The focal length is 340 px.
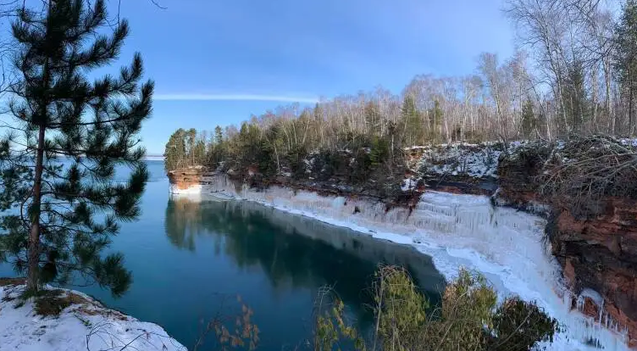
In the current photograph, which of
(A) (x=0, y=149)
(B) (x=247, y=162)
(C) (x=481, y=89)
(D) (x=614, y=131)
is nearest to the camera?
(A) (x=0, y=149)

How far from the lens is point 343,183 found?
91.0 feet

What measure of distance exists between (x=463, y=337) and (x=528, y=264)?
9398 millimetres

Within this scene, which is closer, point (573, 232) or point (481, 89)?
point (573, 232)

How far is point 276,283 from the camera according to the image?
1385 cm

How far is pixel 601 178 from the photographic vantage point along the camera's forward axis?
5.96m

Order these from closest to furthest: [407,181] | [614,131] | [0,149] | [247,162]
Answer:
[0,149], [614,131], [407,181], [247,162]

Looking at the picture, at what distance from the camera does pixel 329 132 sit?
126 feet

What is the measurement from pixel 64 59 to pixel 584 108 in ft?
59.1

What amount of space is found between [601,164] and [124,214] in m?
8.00

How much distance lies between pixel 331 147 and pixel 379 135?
445 centimetres

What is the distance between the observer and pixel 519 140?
20.2m

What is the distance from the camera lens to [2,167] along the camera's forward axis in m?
5.10

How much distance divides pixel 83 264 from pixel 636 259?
10.6 m

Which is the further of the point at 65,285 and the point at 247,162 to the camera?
the point at 247,162

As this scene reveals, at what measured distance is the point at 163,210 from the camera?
31105mm

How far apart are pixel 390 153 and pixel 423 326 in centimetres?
1999

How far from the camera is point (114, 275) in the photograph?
538cm

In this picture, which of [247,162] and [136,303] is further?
[247,162]

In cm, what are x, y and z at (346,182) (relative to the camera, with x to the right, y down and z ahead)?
(214, 60, 2744)

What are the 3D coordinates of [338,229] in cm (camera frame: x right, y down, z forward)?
(136, 384, 2430)

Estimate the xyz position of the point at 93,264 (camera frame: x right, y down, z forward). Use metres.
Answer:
(-3.68, 1.45, 5.31)

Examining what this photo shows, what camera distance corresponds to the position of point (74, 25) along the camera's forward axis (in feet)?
15.4
